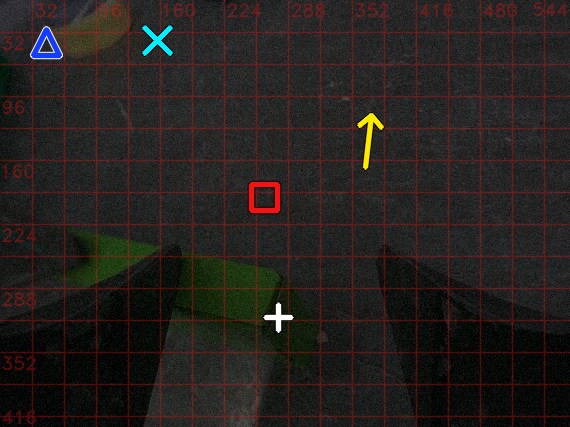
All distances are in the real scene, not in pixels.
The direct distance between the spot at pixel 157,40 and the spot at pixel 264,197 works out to 311 millimetres.
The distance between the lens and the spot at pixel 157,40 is 442 millimetres.
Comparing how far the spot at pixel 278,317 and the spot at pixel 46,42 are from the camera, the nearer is the spot at pixel 278,317.
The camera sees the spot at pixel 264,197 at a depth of 265 millimetres.
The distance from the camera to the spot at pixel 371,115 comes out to 286 millimetres.
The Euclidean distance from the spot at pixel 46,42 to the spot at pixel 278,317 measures 600 millimetres.
